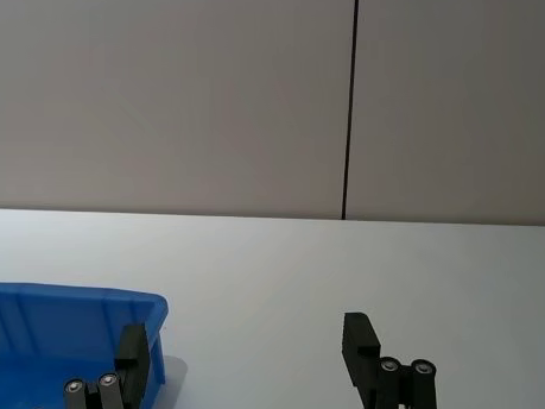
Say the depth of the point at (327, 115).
55.3 cm
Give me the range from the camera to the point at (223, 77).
54.2 cm
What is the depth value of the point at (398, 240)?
55.7 cm
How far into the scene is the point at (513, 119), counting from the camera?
53.5 cm
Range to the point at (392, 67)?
52.3 cm
